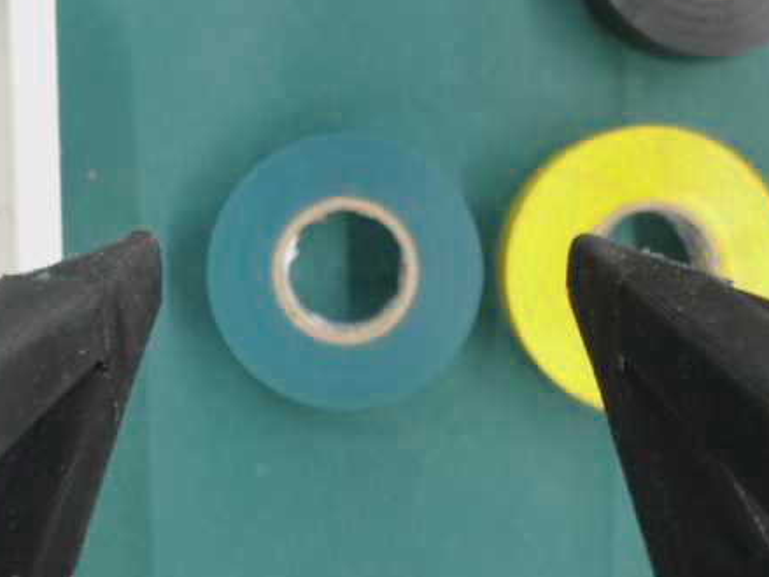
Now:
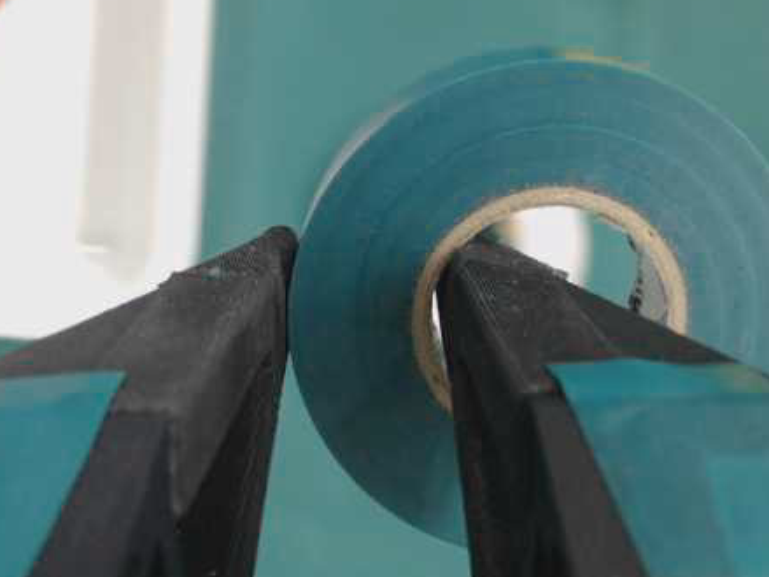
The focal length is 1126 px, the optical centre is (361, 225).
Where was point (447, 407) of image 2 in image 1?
moved
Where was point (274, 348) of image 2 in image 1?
on the gripper
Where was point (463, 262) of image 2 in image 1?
on the gripper
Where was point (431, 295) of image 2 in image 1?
moved
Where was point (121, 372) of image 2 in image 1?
on the gripper
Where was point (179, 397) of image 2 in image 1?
on the gripper
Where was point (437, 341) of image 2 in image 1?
moved
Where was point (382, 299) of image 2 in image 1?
moved
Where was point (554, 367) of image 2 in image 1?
on the gripper
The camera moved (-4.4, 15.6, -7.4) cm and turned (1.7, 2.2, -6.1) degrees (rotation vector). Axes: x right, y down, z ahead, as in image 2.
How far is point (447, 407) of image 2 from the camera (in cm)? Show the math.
Same point in image 1: it moved, so can't triangulate
Depth by eye ≈ 15.5 cm
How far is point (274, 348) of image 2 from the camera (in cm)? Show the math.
Same point in image 1: it moves with the camera, so can't triangulate
Depth by eye ≈ 14.8 cm
